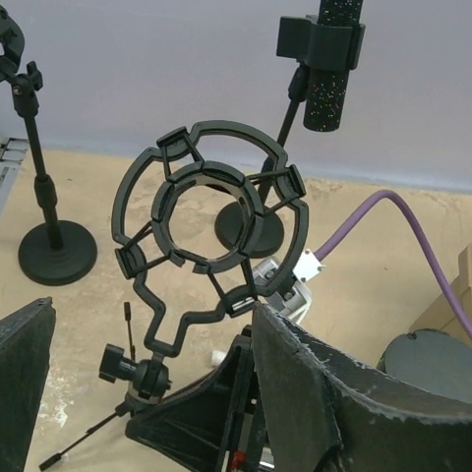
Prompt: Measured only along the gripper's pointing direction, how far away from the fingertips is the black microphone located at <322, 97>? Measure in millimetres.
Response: Approximately 319 millimetres

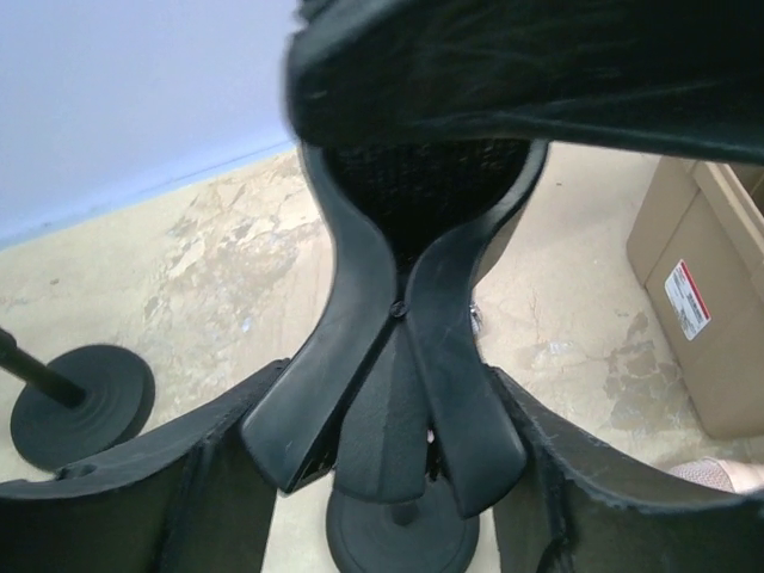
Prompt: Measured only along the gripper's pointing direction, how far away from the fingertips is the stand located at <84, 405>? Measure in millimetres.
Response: Approximately 125 millimetres

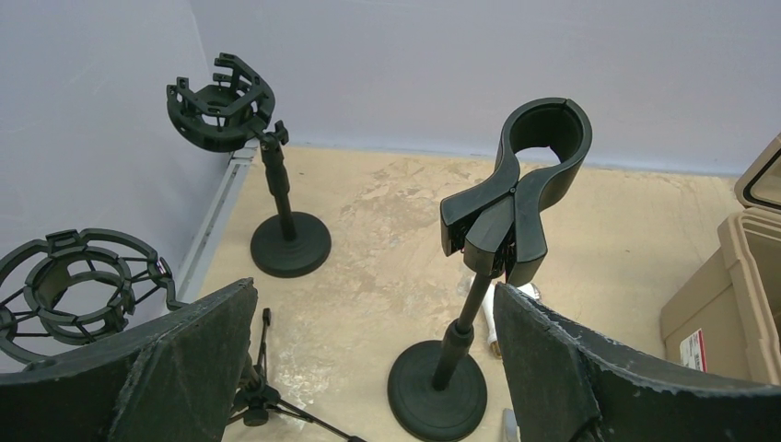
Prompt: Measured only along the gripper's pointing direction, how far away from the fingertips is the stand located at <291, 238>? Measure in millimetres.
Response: Approximately 265 millimetres

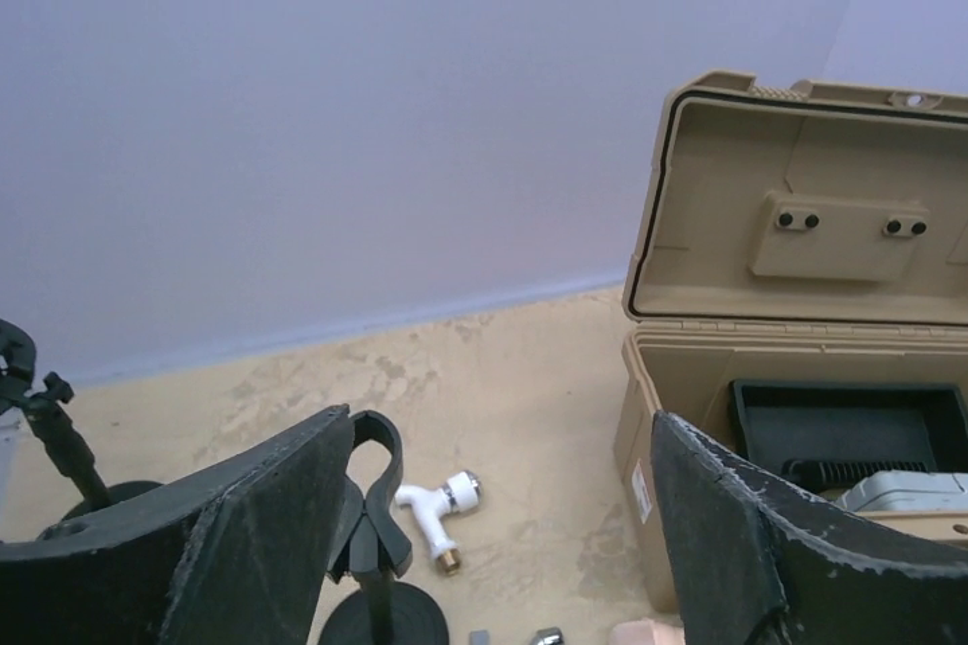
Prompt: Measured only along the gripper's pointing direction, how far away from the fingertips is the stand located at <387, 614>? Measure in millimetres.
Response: Approximately 51 millimetres

